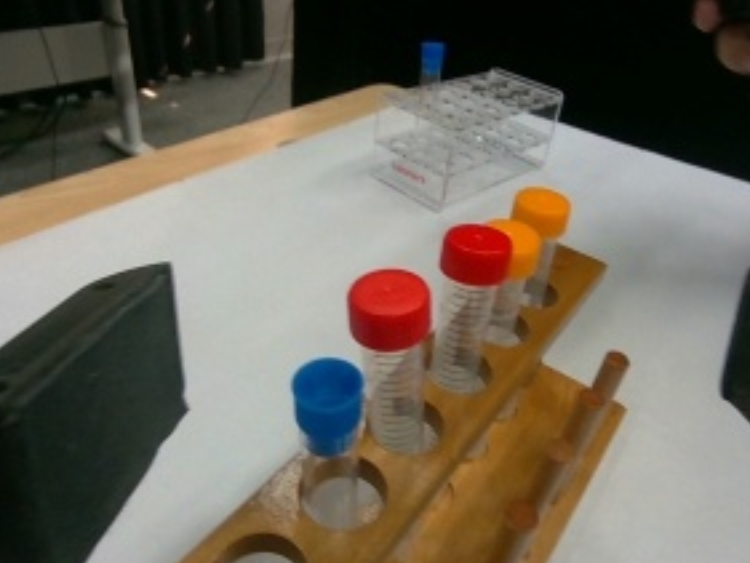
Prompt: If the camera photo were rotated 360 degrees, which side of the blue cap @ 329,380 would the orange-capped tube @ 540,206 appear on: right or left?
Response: Right.

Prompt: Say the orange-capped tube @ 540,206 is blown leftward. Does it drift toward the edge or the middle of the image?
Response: The middle.

